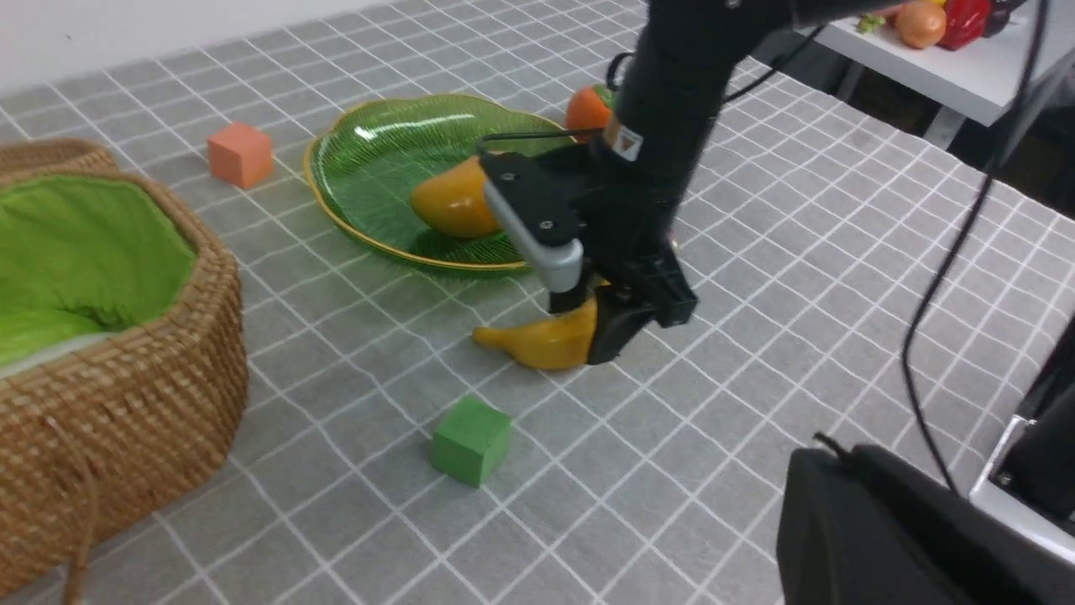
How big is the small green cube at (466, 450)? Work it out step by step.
True size ≈ 4.8 cm
Endpoints: (452, 476), (490, 407)
Apparent size = √((490 - 452)² + (476 - 407)²) = 79 px
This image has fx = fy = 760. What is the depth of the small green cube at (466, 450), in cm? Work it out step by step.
Depth = focal length × true size / apparent size = 760 × 4.8 / 79 = 46.2 cm
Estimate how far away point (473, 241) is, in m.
0.629
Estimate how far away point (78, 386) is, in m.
0.332
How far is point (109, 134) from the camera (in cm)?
68.1
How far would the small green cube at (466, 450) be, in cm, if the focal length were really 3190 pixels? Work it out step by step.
Depth = focal length × true size / apparent size = 3190 × 4.8 / 79 = 193.8 cm
